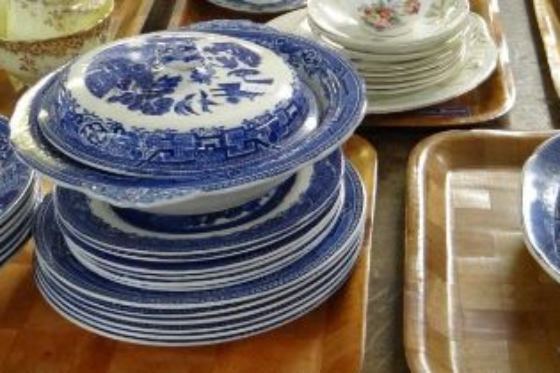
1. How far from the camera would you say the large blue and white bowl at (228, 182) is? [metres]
0.886
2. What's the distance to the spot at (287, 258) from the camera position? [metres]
0.977
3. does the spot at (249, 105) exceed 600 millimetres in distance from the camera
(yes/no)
Yes
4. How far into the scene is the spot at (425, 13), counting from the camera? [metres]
1.386
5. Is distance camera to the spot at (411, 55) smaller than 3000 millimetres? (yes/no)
Yes
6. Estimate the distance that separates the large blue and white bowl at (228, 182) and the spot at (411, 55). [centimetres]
46.3
